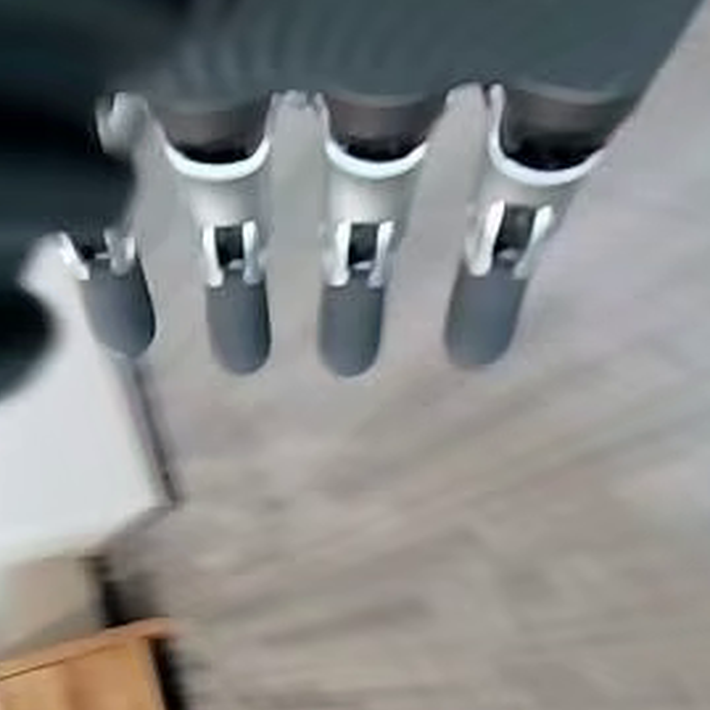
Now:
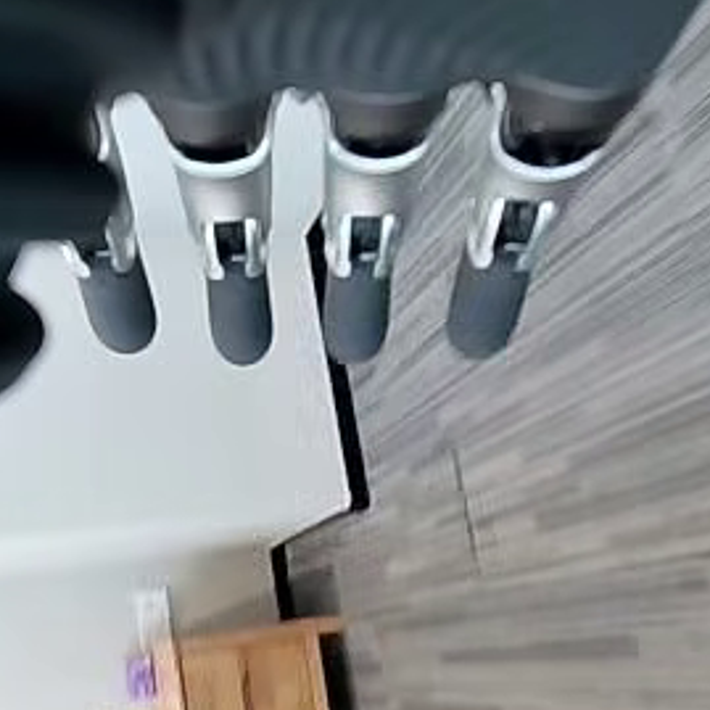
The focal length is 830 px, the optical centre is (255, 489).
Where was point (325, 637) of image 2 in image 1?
[156, 640]
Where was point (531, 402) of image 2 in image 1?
[311, 382]
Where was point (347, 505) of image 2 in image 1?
[160, 503]
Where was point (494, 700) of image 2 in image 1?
[313, 676]
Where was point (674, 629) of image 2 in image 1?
[456, 582]
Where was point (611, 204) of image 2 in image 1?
hidden
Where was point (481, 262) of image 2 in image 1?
on the gripper
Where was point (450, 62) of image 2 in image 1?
on the gripper
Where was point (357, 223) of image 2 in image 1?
on the gripper
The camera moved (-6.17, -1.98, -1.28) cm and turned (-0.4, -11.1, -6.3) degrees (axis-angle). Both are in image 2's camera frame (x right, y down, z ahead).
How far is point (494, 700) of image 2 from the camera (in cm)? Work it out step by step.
In image 1: (313, 676)
Lens distortion: small
Without the rotation = (313, 676) rotated by (0.4, 11.1, 6.3) degrees = (457, 690)
Shift in x = 457 - 494 = -37 px
Pixels from centre = 457 - 255 = 202 px
Depth = (focal length * move right - pixels from centre * move ahead) / shift = (830 * (-6.17) - 202 * (-1.28)) / (-37) = (-5121.1 - (-258.56)) / (-37) = -4862.54 / (-37) = 131.4 cm
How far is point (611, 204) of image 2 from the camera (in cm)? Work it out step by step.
In image 1: hidden, so can't triangulate
Depth by eye ≈ 102.1 cm
